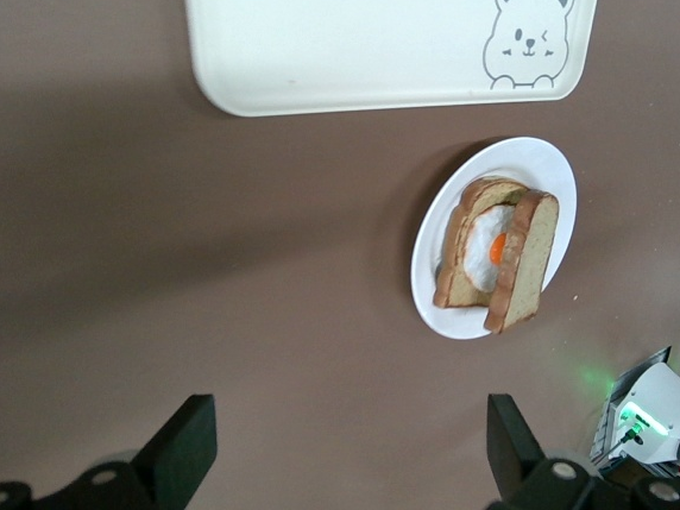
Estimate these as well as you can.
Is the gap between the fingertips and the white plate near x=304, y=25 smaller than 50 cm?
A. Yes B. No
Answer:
A.
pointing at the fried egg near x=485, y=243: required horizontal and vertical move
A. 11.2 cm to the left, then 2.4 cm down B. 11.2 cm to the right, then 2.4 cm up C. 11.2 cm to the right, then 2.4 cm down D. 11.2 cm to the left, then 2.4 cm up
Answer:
B.
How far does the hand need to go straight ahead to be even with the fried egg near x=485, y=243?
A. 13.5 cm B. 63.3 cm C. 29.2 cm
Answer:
C.
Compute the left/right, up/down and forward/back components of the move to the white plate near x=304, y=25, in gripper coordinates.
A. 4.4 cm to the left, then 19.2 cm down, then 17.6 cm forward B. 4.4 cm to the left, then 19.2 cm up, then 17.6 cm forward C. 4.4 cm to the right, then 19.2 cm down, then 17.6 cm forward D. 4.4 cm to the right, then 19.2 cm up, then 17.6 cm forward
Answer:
B.
